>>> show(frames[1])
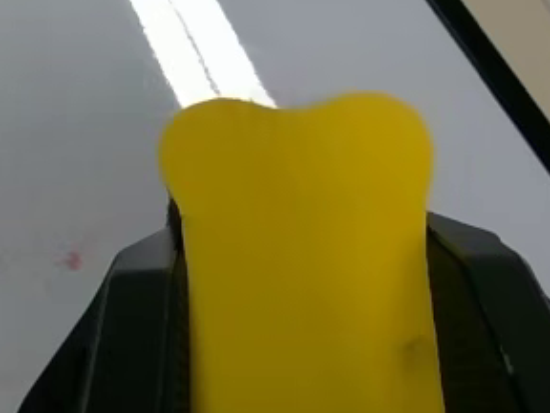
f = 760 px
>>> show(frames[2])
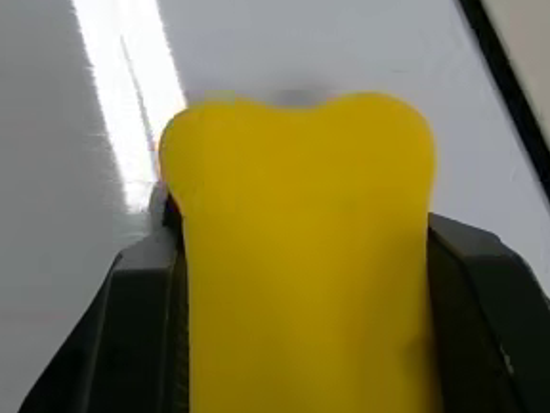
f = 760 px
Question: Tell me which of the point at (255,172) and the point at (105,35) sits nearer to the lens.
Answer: the point at (255,172)

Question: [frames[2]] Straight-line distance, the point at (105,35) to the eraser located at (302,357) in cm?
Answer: 5.9cm

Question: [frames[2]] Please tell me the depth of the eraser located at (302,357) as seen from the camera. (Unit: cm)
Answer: 8.3cm

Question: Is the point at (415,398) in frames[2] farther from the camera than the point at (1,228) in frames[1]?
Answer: no

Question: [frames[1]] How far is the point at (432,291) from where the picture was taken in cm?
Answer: 8.6cm

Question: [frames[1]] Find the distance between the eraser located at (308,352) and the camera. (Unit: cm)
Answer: 8.1cm

